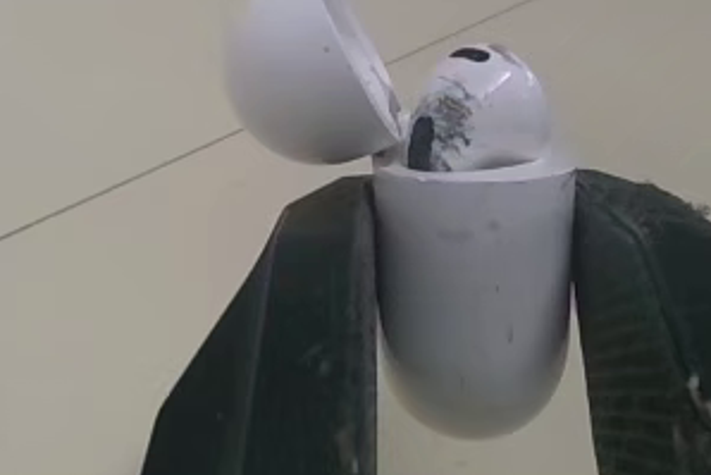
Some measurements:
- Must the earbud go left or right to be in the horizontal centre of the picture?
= left
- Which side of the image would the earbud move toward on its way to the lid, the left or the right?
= left
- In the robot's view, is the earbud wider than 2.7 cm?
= no
